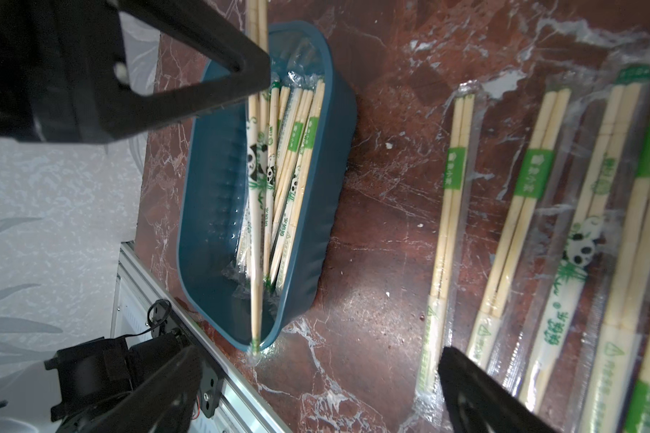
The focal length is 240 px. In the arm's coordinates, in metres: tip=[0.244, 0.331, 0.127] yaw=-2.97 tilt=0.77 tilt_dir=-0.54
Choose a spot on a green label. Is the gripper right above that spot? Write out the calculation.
Green label: pixel (536, 166)
Spot straight below the gripper: (408, 289)
Error right in the image ~ 0.075 m
Error up in the image ~ 0.080 m
Image right, in the arm's axes = (cos(yaw), sin(yaw)) = (cos(-2.97), sin(-2.97)) = (-0.985, -0.171)
Image up, in the arm's axes = (-sin(yaw), cos(yaw)) = (0.171, -0.985)
Move = error right * image right + error up * image up = 0.075 * (-0.985, -0.171) + 0.080 * (0.171, -0.985) = (-0.060, -0.092) m
New position = tip + move = (0.244, 0.331) + (-0.060, -0.092) = (0.184, 0.239) m
Distance to move = sqrt((-0.060)**2 + (-0.092)**2) = 0.110 m
Lined up (within 0.02 m)? 0.110 >= 0.02, so no
